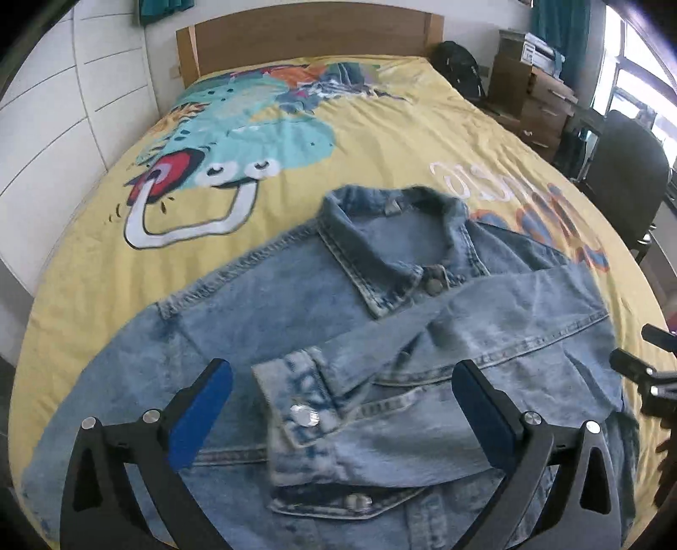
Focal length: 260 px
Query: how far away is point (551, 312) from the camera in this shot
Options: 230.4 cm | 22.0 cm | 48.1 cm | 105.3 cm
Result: 22.0 cm
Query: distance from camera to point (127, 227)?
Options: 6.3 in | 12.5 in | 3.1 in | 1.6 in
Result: 12.5 in
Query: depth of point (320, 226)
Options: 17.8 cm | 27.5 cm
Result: 27.5 cm
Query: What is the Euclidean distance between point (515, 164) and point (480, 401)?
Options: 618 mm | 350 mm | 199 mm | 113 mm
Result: 618 mm
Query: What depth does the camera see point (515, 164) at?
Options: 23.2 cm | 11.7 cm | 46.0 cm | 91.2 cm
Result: 46.0 cm
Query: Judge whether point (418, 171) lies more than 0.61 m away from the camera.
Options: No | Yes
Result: No
